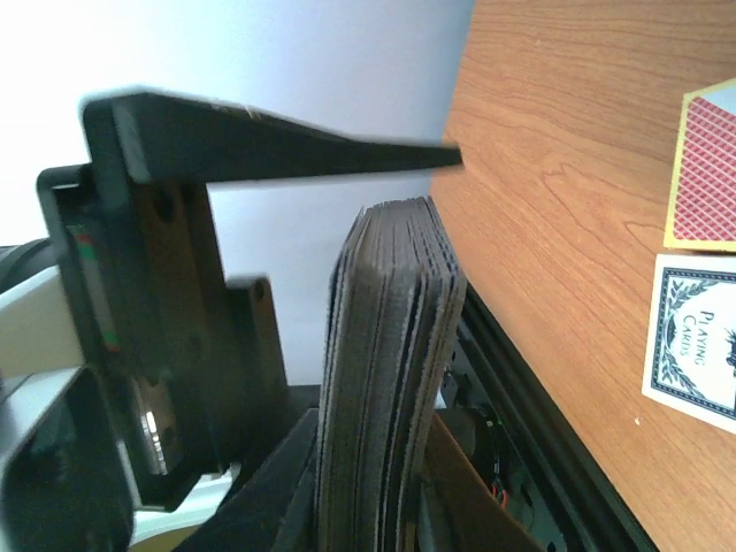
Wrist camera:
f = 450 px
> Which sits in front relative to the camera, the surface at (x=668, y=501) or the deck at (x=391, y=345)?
Looks like the deck at (x=391, y=345).
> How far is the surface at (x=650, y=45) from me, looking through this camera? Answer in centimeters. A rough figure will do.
The camera is 23 centimeters from the surface at (x=650, y=45).
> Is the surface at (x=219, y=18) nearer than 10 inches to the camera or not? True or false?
false
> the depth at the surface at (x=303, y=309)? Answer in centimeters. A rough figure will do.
Its depth is about 63 centimeters.
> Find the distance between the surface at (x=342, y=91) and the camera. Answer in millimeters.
About 485 millimeters from the camera.
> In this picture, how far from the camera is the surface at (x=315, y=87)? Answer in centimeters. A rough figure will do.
48 centimeters or so.
